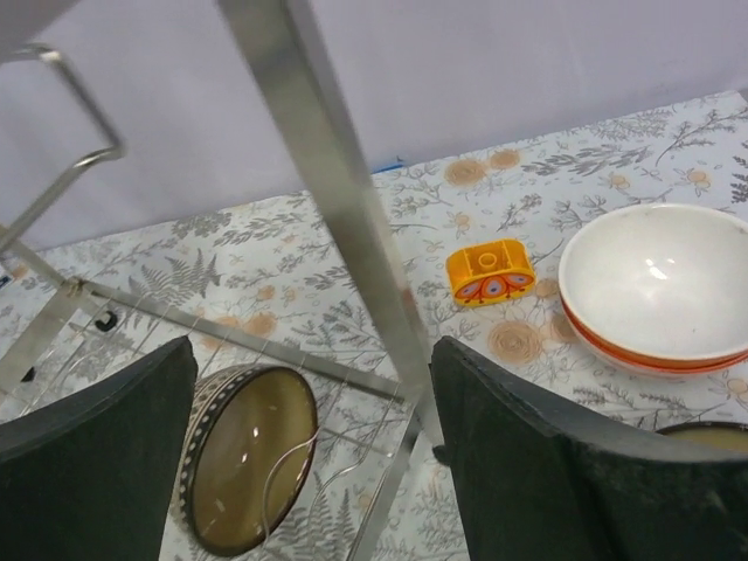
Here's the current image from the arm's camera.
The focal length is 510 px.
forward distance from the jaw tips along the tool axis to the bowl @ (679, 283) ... 13.5 cm
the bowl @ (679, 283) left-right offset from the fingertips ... 24.5 cm right
